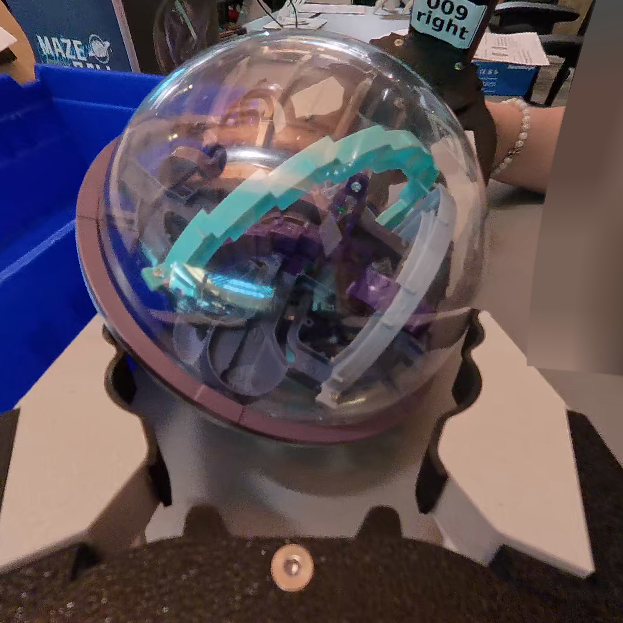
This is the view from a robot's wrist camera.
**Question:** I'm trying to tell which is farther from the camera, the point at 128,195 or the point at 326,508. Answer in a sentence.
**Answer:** Out of the point at 128,195 and the point at 326,508, the one further from the camera is the point at 326,508.

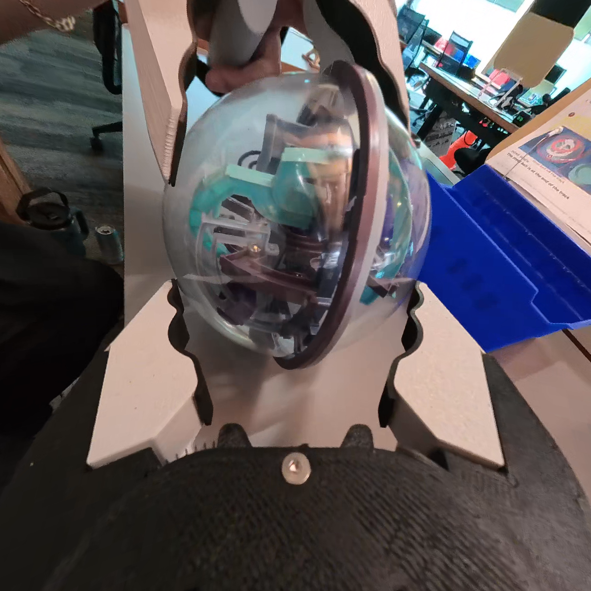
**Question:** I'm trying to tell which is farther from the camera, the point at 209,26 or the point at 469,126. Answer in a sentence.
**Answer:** Out of the point at 209,26 and the point at 469,126, the one further from the camera is the point at 469,126.

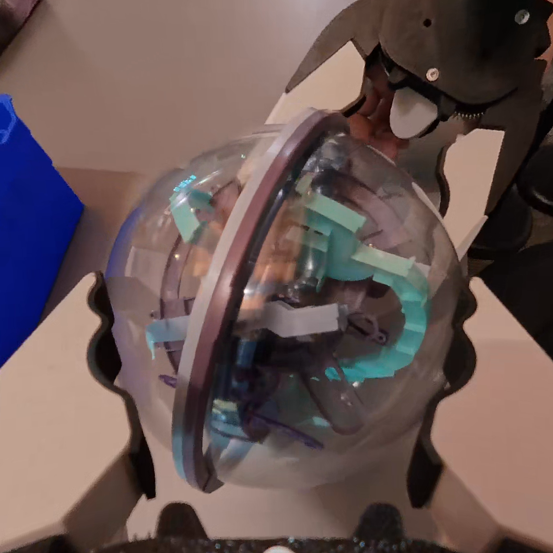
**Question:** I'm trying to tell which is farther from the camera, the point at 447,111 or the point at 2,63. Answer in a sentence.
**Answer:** Out of the point at 447,111 and the point at 2,63, the one further from the camera is the point at 2,63.

